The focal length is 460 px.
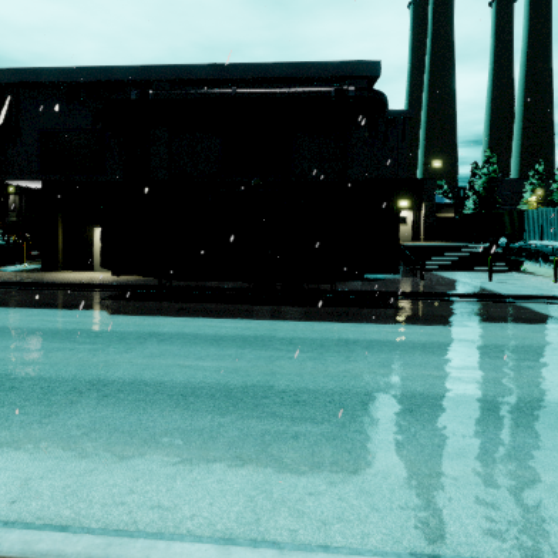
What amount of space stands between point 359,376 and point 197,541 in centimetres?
550

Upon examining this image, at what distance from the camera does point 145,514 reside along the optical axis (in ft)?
15.5

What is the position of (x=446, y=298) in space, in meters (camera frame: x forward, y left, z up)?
(19.17, -6.58, -0.69)

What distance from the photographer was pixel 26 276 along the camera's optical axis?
69.0ft

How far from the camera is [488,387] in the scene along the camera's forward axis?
8967 mm

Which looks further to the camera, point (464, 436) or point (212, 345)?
point (212, 345)

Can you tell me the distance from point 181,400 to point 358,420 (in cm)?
283

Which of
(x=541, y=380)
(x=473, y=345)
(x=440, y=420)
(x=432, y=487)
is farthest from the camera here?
(x=473, y=345)

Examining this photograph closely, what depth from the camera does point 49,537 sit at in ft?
12.7

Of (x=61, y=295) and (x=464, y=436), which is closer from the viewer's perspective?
(x=464, y=436)

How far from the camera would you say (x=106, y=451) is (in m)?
5.88

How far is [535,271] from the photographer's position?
31.5 m

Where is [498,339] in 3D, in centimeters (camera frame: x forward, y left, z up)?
(1275, -567, -152)

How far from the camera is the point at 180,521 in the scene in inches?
183

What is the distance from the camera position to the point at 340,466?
19.3 feet

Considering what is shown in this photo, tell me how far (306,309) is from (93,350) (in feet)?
25.8

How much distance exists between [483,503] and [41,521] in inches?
179

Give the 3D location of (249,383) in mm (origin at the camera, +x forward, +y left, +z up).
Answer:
(8603, 589, -1904)

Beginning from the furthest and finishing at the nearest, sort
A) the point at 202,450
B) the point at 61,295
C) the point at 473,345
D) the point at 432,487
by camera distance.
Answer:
the point at 61,295 > the point at 473,345 > the point at 202,450 > the point at 432,487

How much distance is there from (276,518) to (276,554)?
93 centimetres

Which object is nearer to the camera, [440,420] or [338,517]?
[338,517]

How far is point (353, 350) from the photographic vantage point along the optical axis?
1111 centimetres

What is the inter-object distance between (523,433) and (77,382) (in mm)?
7257
